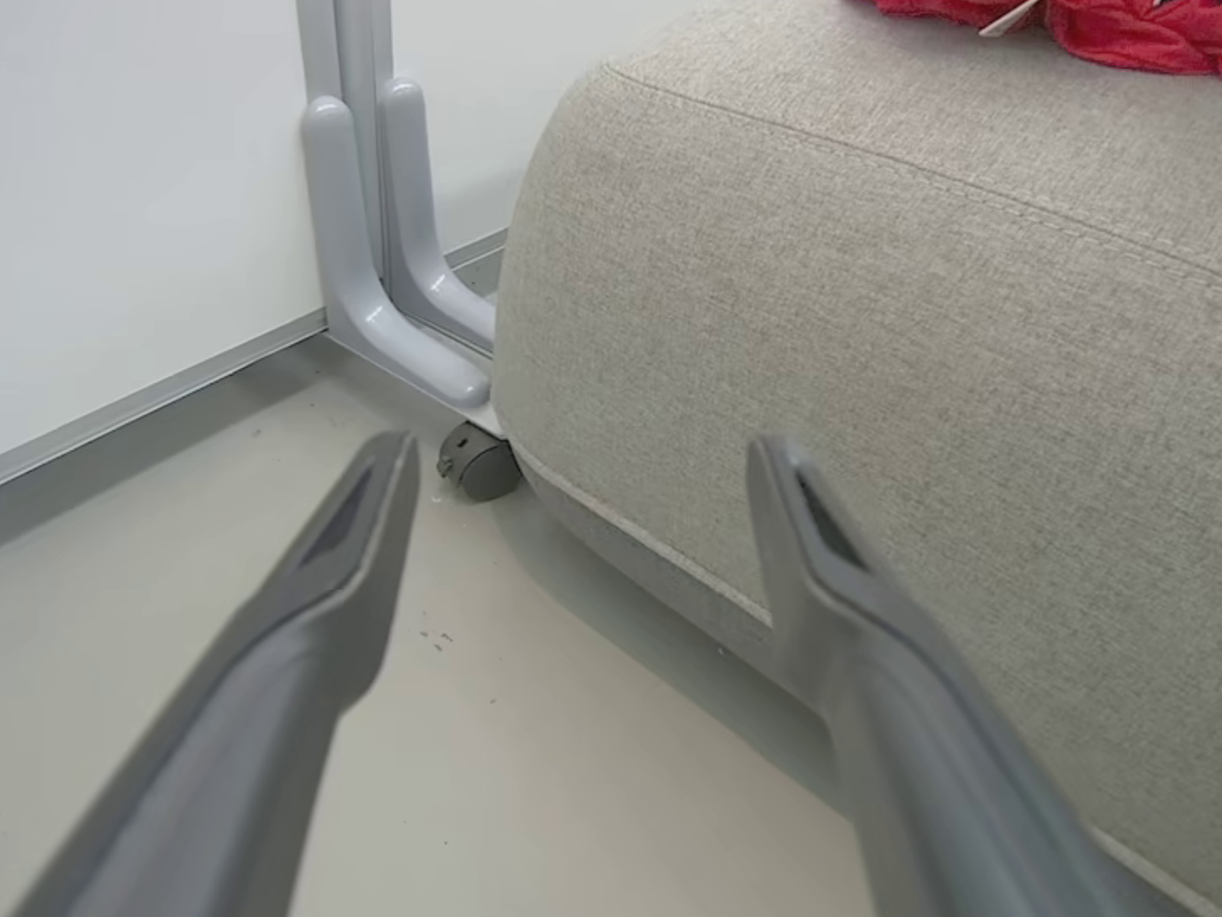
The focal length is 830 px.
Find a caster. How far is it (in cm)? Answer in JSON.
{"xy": [479, 464], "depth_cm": 58.2}
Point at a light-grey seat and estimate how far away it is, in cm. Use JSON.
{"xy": [1180, 335], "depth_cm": 25.1}
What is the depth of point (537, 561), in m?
0.56
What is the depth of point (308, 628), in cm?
7.5
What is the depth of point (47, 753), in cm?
43.0
